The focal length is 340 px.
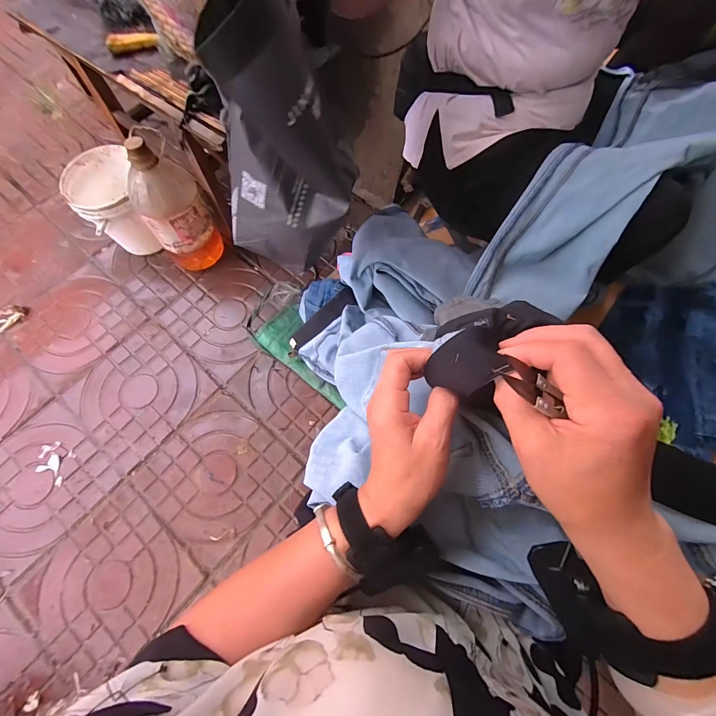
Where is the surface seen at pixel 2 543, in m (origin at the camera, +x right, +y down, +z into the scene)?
(-0.859, 0.449, 0.811)

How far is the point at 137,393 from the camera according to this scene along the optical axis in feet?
2.976

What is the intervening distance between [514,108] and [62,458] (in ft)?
4.191

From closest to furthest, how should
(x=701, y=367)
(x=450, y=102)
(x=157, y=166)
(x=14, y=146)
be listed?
(x=450, y=102) < (x=157, y=166) < (x=701, y=367) < (x=14, y=146)

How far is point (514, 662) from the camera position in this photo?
325mm

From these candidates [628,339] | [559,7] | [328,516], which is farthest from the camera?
[628,339]

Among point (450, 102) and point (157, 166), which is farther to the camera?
point (157, 166)

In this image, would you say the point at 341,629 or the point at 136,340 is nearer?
the point at 341,629

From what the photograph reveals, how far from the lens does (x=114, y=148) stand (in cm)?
93.6

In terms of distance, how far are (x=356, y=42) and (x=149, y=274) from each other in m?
0.840

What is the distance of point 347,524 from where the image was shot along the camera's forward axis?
10.25 inches

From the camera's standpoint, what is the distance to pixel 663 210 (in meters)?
0.557

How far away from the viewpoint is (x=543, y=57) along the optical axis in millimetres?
515

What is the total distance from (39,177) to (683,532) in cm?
177.5

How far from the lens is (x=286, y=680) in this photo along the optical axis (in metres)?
0.183

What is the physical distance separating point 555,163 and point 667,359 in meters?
0.636

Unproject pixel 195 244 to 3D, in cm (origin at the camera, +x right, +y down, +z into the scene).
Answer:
(-45.5, -31.8, 94.1)

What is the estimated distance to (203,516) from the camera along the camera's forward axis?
799mm

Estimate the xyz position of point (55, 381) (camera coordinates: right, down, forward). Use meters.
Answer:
(-0.859, 0.066, 0.954)

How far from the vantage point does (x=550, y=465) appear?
0.193m

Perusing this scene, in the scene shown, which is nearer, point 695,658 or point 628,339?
point 695,658

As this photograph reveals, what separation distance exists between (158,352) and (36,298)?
48.2cm

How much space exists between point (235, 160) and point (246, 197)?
0.044 m
